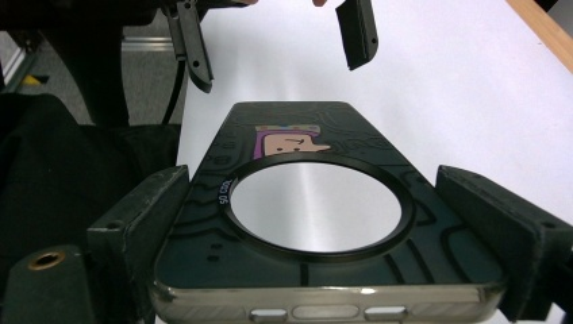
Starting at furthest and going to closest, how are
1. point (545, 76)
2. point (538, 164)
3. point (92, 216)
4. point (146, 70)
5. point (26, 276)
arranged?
point (146, 70) > point (545, 76) > point (538, 164) > point (92, 216) > point (26, 276)

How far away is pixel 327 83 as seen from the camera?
13.58 inches

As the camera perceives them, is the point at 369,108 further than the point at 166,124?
No

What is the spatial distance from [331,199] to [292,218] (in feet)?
0.13

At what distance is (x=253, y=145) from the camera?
0.429 feet

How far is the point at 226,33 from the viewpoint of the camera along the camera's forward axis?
1.239ft

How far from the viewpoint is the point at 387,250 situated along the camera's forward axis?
7.0cm

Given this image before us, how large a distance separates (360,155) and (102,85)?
1.624ft

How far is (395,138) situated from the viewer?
308 mm

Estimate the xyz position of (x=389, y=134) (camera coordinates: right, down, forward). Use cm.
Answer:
(11.0, -2.9, 31.0)

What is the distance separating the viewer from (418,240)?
0.07 metres

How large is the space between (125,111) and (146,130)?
0.344 feet

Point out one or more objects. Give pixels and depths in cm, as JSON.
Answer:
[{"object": "case", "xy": [318, 223], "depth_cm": 24.8}]

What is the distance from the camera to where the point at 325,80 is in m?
0.35

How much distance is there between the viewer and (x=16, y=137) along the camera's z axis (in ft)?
0.81

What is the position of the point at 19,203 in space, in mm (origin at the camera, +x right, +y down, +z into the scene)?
(-202, 32, 221)

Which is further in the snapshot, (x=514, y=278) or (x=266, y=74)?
(x=266, y=74)

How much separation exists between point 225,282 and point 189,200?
3.4 cm
